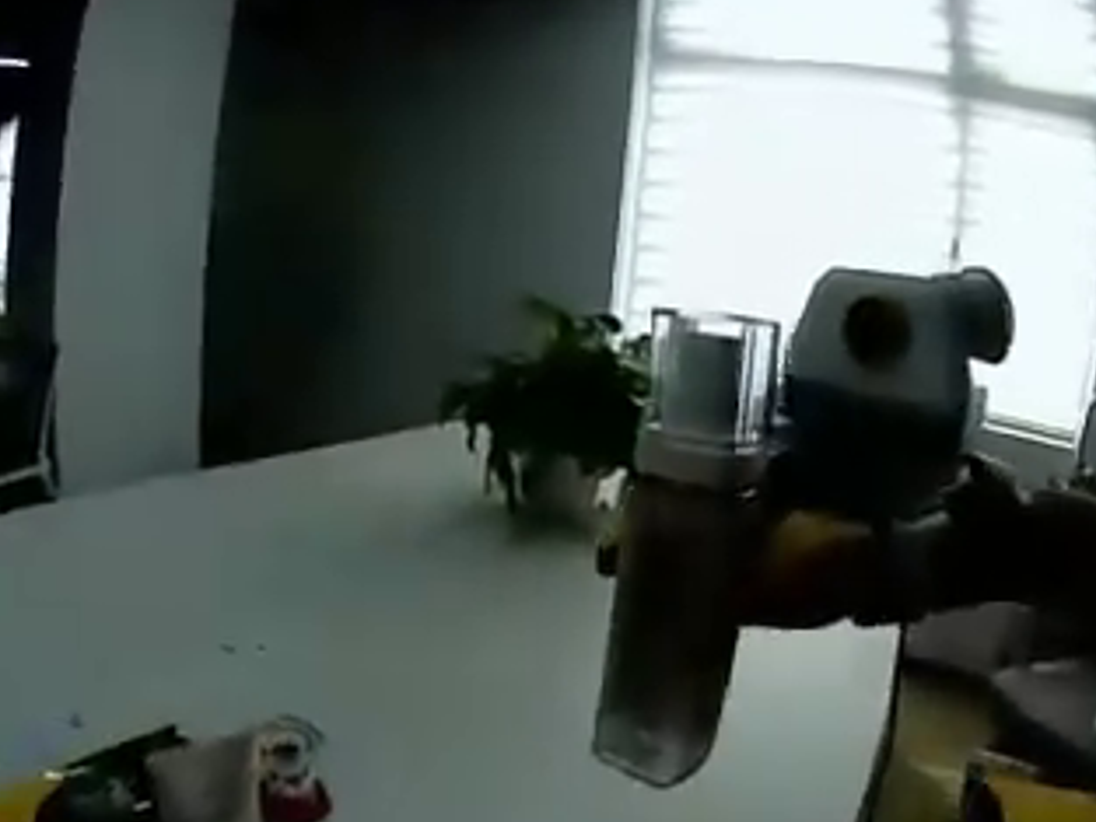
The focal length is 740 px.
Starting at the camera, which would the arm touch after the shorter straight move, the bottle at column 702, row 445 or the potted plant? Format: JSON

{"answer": "the bottle"}

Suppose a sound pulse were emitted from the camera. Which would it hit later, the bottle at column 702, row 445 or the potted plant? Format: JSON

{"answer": "the potted plant"}

